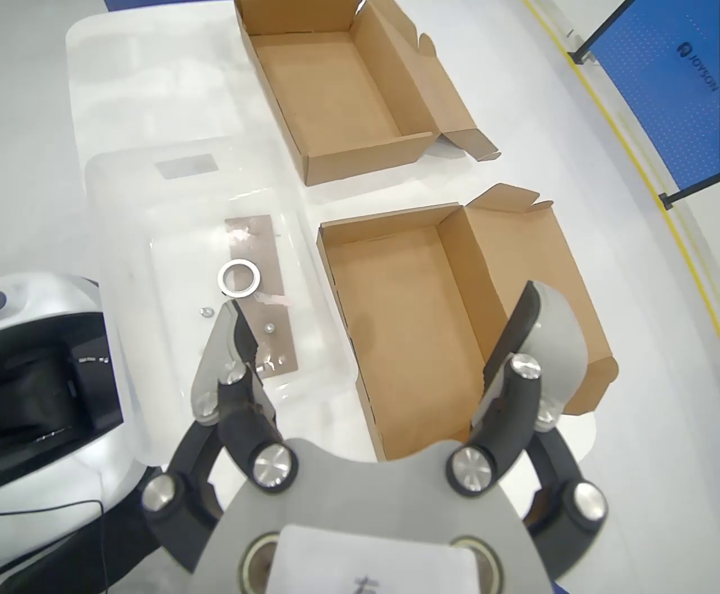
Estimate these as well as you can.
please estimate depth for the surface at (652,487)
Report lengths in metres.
1.367 m
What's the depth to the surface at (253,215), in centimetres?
37.1 cm
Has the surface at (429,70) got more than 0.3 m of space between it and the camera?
yep
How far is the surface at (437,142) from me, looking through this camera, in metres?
0.506 m
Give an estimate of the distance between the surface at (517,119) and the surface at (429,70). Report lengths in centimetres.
152.9 cm
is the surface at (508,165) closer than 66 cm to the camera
nope
